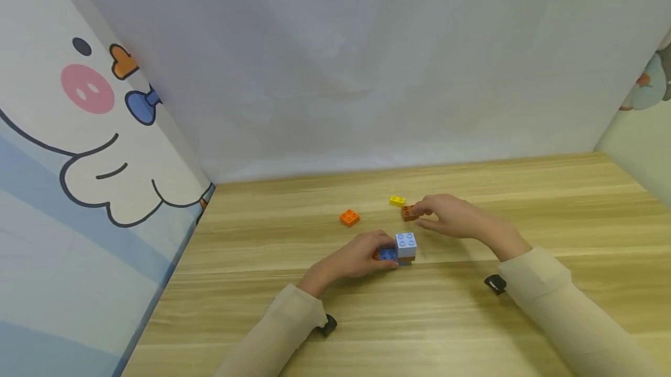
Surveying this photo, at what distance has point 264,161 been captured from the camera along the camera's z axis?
68.5 centimetres

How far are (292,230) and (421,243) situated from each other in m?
0.280

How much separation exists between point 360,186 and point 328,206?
9.8cm

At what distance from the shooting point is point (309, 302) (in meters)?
0.385

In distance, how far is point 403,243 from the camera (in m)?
0.461

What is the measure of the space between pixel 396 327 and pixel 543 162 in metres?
0.507

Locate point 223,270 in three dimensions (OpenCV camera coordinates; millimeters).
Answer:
(-237, 183, 545)

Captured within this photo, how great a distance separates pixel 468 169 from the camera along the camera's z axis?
0.622m

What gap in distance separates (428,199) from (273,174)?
0.412 metres

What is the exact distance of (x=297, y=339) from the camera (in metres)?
0.371

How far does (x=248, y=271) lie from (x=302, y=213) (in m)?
0.179

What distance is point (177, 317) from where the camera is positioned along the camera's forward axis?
483 millimetres

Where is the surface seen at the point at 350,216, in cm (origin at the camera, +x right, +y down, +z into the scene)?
(2.3, 6.6, 58.6)

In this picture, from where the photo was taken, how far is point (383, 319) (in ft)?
1.421

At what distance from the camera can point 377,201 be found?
24.58 inches

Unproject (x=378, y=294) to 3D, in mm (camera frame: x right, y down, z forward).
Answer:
(67, 206, 474)

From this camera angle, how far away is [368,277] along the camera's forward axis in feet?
1.663
